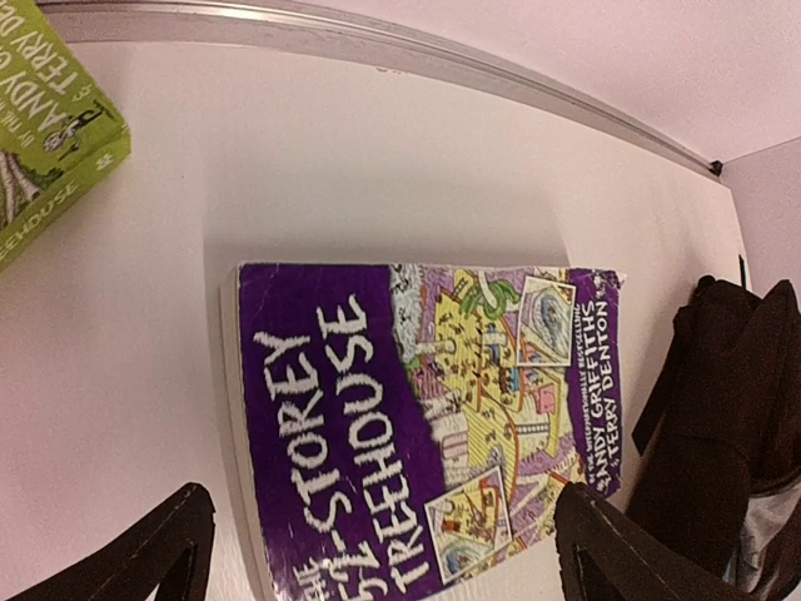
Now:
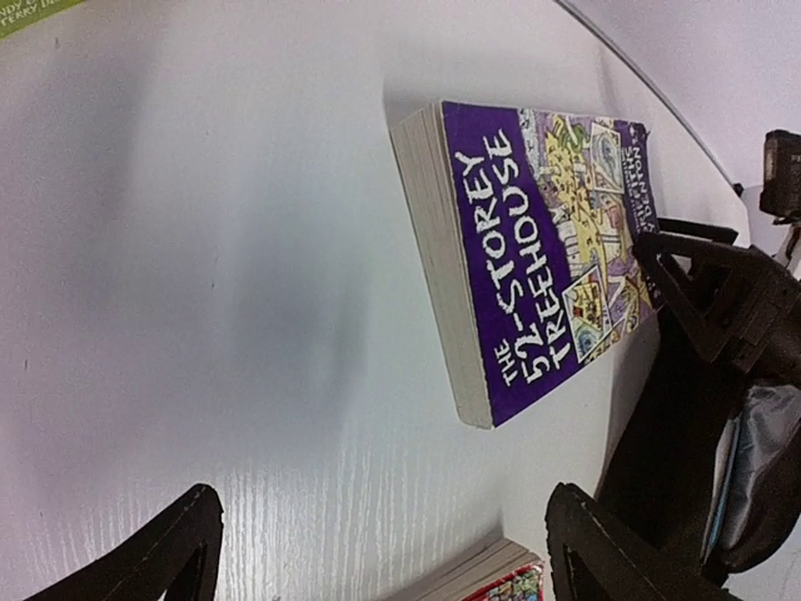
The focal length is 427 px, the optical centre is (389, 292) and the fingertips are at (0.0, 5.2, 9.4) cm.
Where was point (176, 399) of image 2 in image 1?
out of view
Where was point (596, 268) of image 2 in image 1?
[496, 470]
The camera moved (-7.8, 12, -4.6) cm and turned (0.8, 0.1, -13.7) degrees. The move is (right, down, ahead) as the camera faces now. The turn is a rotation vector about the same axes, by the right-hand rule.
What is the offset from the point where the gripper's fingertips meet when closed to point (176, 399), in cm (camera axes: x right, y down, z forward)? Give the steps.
In image 1: out of view, so can't triangulate
Depth by eye ≈ 12.1 cm
Right of the camera ≈ -6.8 cm
Down from the camera ≈ 3.4 cm
From the fingertips = (right, down, depth) − fingertips = (-6.8, 3.4, 12.1) − (0.0, 5.2, 9.4) = (-6.8, -1.8, 2.7) cm
Would closing now pinch that exact spot? no
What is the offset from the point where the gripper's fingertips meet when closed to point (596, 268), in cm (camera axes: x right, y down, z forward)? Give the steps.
In image 1: (496, 470)
Lens distortion: too large to triangulate
Depth by eye ≈ 20.9 cm
Right of the camera ≈ 11.0 cm
Down from the camera ≈ -1.3 cm
From the fingertips = (right, down, depth) − fingertips = (11.0, -1.3, 20.9) − (0.0, 5.2, 9.4) = (11.0, -6.5, 11.5) cm
Would closing now pinch that exact spot? no
